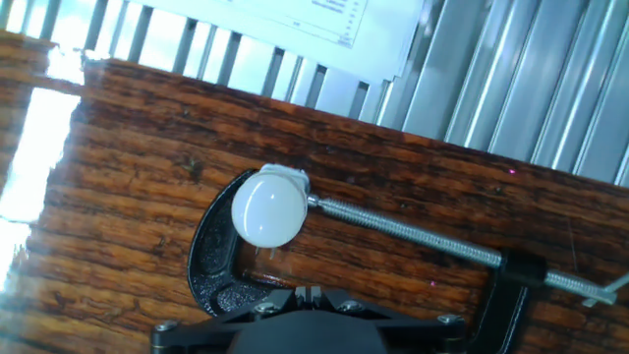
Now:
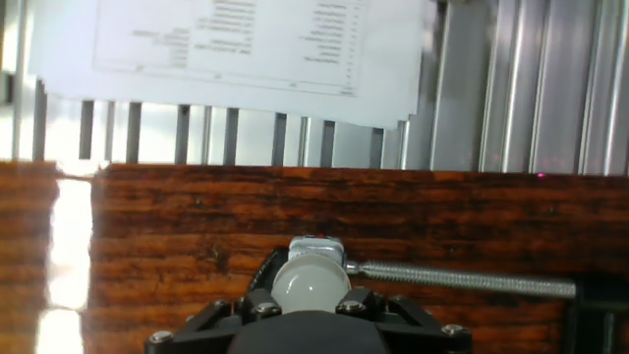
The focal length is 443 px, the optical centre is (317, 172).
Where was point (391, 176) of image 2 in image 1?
[366, 128]
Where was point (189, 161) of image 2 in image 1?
[185, 73]
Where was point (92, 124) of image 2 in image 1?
[103, 19]
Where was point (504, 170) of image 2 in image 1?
[466, 145]
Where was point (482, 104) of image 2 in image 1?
[460, 82]
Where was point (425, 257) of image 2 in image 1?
[378, 206]
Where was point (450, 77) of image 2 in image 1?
[438, 51]
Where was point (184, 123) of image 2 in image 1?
[188, 37]
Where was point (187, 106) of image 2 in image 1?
[194, 21]
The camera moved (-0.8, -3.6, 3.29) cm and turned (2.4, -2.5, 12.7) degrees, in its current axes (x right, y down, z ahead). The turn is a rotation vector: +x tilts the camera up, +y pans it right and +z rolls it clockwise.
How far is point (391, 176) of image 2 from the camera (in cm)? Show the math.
Same point in image 1: (366, 128)
Lens distortion: small
With the camera's turn undone = (366, 128) rotated by (-2.4, 2.5, -12.7) degrees = (376, 135)
Parallax in y = 135 - 176 = -41 px
Pixels from centre = 135 - 172 = -37 px
Depth = (focal length * move down - pixels from centre * move ahead) / parallax = (443 * (-3.6) - (-37) * 3.29) / (-41) = (-1594.8 - (-121.73)) / (-41) = -1473.07 / (-41) = 35.9 cm
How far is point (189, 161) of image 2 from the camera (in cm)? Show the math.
Same point in image 1: (185, 73)
Lens distortion: small
With the camera's turn undone = (185, 73) rotated by (-2.4, 2.5, -12.7) degrees = (190, 122)
Parallax in y = 122 - 161 = -39 px
Pixels from centre = 122 - 172 = -50 px
Depth = (focal length * move down - pixels from centre * move ahead) / parallax = (443 * (-3.6) - (-50) * 3.29) / (-39) = (-1594.8 - (-164.5)) / (-39) = -1430.3 / (-39) = 36.7 cm
